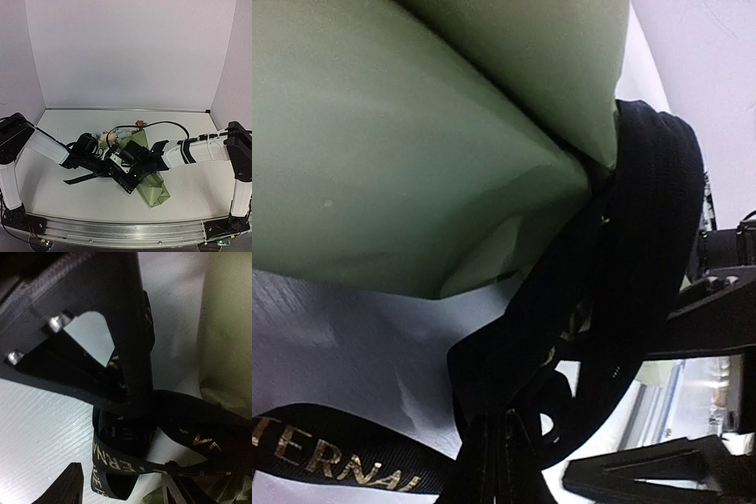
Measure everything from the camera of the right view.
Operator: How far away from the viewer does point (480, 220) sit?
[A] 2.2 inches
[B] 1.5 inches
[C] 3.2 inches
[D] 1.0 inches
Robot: [C] 3.2 inches
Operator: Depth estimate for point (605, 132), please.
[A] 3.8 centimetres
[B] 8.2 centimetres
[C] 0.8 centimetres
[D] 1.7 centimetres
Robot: [B] 8.2 centimetres
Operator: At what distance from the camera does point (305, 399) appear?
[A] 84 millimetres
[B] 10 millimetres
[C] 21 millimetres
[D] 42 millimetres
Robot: [A] 84 millimetres
